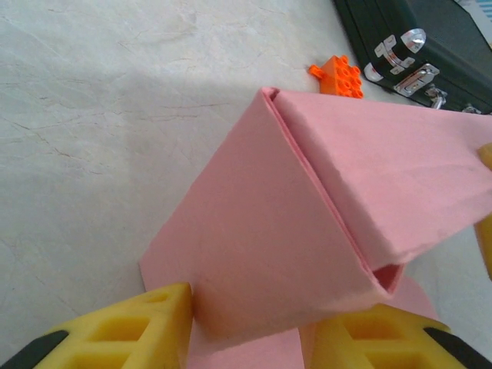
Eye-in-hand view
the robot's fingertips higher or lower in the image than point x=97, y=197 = lower
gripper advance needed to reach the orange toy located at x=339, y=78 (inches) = 8.0
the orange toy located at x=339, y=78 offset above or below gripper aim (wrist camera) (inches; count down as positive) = -1.6
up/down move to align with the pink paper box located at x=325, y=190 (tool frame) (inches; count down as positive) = -1.9
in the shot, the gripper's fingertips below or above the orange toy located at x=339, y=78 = below
